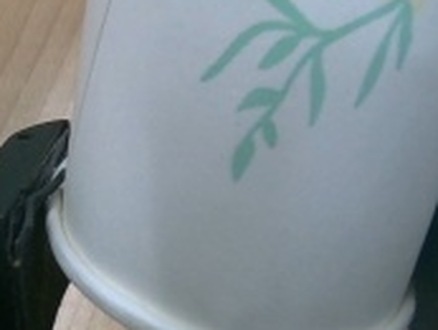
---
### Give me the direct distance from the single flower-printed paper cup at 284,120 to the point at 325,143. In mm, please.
6 millimetres.

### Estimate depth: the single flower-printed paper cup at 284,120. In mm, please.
63 millimetres.

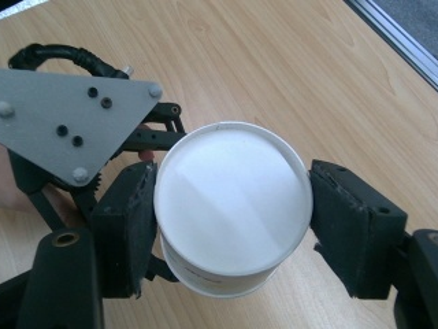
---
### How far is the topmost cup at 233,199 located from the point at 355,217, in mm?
35 millimetres.

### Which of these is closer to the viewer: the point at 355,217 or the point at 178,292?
The point at 355,217.

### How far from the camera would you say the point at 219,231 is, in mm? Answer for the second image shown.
90 millimetres.

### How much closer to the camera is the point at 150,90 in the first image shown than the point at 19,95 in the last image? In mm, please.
55 millimetres.

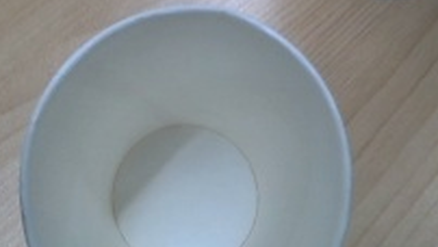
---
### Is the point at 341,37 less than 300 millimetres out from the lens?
Yes.

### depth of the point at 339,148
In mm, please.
104 millimetres.

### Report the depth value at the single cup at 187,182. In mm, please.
179 millimetres.

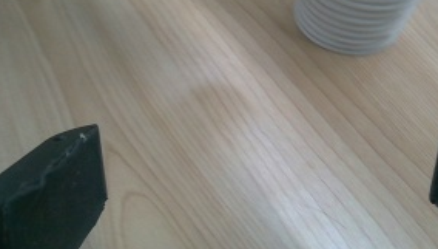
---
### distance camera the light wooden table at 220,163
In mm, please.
176 millimetres.

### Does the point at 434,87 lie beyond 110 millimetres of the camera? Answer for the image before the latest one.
Yes.

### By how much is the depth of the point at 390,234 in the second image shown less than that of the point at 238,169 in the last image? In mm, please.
102 millimetres.

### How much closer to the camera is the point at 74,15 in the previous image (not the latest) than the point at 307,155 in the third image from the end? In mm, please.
146 millimetres.

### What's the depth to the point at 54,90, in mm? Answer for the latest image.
203 millimetres.

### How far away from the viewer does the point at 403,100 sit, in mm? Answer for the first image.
65 millimetres.

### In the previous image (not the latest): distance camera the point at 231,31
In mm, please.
116 millimetres.

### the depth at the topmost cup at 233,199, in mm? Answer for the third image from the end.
94 millimetres.

